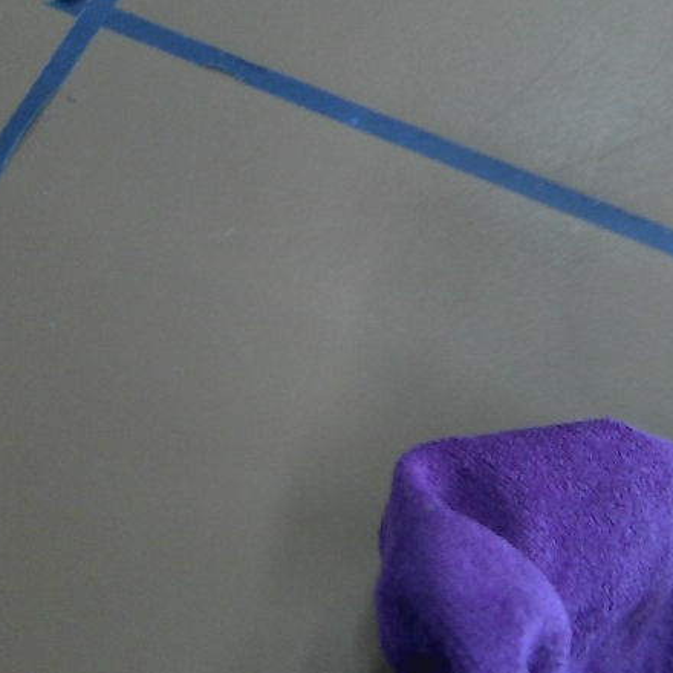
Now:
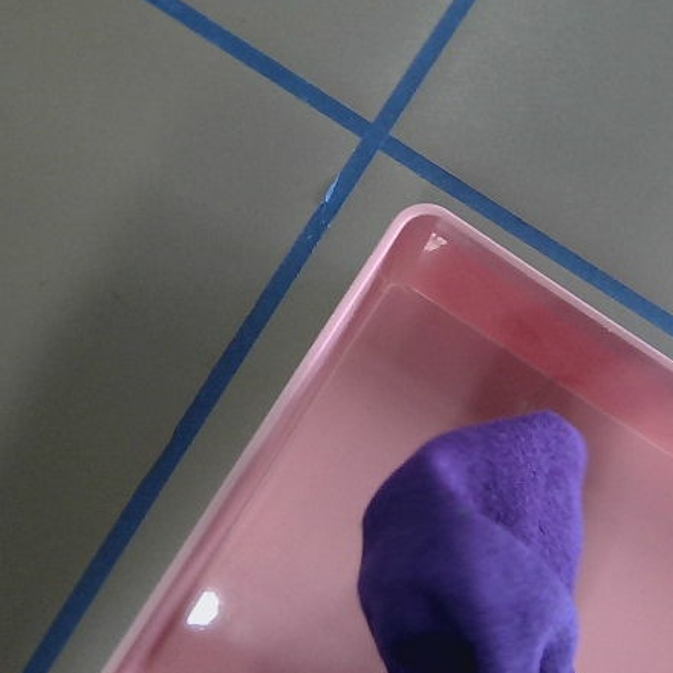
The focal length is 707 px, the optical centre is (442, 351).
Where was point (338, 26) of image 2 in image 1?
out of view
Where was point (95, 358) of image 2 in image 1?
out of view
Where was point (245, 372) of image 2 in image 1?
out of view
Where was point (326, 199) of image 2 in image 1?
out of view
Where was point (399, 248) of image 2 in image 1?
out of view
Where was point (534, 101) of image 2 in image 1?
out of view
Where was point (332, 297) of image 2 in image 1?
out of view
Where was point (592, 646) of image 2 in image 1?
out of view
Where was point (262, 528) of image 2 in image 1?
out of view
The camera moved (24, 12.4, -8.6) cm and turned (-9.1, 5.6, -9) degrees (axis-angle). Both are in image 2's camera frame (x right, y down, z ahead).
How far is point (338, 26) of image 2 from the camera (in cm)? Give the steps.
Match in image 1: out of view, so can't triangulate
Estimated depth ≈ 37.4 cm
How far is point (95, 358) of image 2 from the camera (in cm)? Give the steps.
Match in image 1: out of view, so can't triangulate
Estimated depth ≈ 33.8 cm
